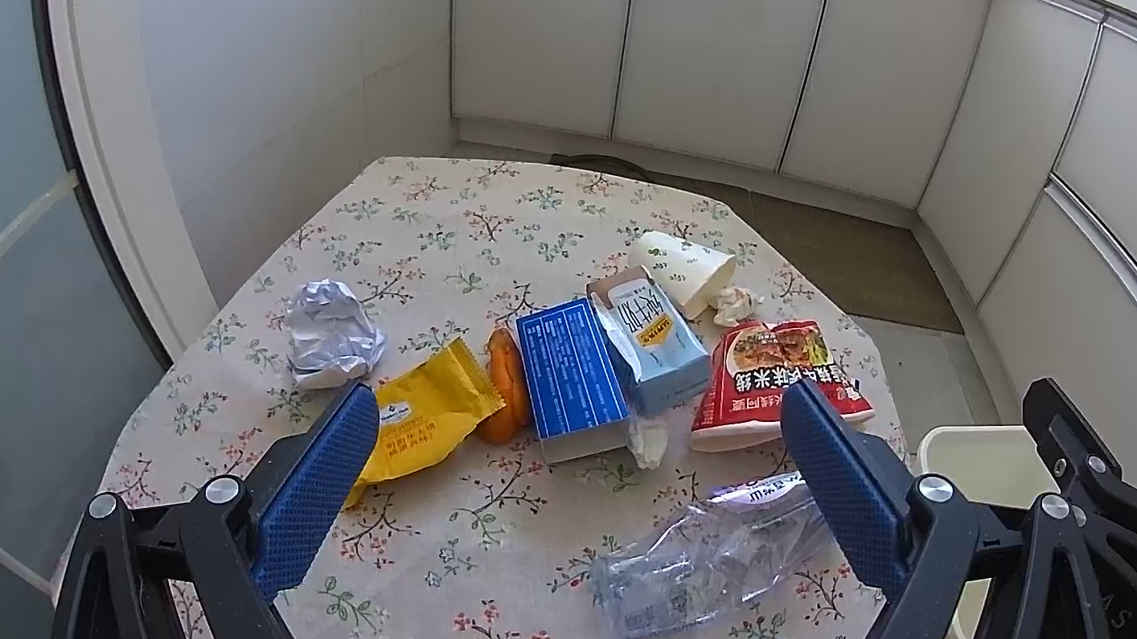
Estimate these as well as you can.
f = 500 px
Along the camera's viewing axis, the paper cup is 41.6 centimeters out.
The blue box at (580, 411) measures 5.6 centimeters across.
